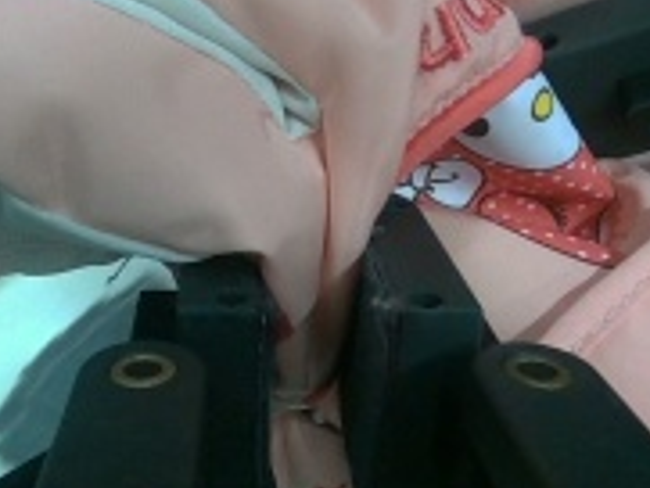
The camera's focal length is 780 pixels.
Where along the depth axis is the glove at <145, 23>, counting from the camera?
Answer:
76 millimetres from the camera.
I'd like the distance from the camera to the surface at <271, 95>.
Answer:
I'd say 85 millimetres.
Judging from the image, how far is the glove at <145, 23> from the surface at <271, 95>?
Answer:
It's about 16 millimetres.
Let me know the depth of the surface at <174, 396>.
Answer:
About 66 millimetres from the camera.
